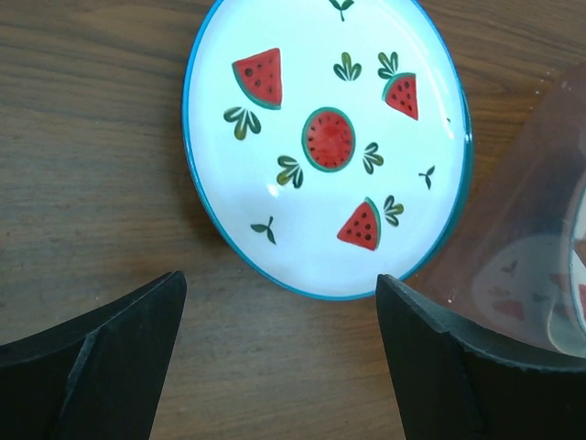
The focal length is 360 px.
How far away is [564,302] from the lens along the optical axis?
31.4cm

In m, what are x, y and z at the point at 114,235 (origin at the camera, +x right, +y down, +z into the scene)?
(-0.109, 0.007, 0.210)

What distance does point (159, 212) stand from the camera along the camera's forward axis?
8.63 inches

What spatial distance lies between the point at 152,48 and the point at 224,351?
19.7cm

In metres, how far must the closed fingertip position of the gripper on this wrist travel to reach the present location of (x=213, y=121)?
0.094

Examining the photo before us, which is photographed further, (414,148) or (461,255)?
(461,255)

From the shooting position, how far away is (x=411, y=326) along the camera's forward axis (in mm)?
104

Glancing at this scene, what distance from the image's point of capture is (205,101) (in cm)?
18.2

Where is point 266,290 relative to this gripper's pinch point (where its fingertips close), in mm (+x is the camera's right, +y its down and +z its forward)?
(-14, 22, 100)

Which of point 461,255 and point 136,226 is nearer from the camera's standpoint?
point 136,226

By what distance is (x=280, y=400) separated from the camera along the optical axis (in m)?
0.255

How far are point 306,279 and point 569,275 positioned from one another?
0.817 feet

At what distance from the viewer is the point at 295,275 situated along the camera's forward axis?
0.211m

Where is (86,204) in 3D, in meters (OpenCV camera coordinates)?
(-0.122, -0.010, 0.204)

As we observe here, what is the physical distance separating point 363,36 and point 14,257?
244 mm

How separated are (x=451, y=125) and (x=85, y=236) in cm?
25.8

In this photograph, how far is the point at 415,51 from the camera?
0.250 meters

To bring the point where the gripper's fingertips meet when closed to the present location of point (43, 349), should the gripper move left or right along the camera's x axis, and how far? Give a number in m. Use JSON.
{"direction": "left", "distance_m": 0.044}

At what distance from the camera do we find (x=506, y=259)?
339 millimetres

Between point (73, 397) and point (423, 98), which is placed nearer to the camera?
point (73, 397)

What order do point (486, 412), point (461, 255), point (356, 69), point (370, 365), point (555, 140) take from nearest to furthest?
point (486, 412)
point (356, 69)
point (370, 365)
point (461, 255)
point (555, 140)

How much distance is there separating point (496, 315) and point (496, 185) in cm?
12.3

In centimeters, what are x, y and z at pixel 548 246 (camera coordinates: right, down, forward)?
(24.4, 2.3, 34.5)

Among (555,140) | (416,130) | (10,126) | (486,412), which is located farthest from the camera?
(555,140)

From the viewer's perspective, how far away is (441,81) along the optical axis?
0.259 m

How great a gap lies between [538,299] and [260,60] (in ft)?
1.126

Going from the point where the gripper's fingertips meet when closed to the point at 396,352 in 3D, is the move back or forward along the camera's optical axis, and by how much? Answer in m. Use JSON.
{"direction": "back", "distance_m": 0.030}
